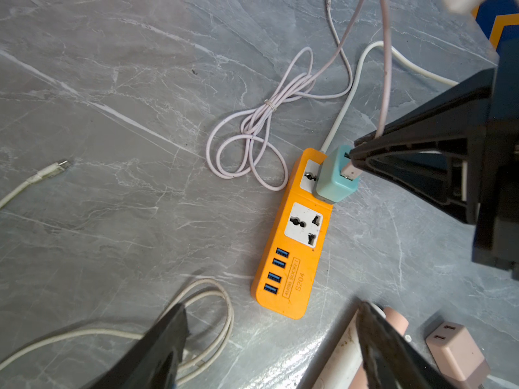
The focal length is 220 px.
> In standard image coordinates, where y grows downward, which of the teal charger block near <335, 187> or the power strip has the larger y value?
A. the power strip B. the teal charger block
A. the power strip
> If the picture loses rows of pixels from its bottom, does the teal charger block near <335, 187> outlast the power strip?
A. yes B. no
A. yes
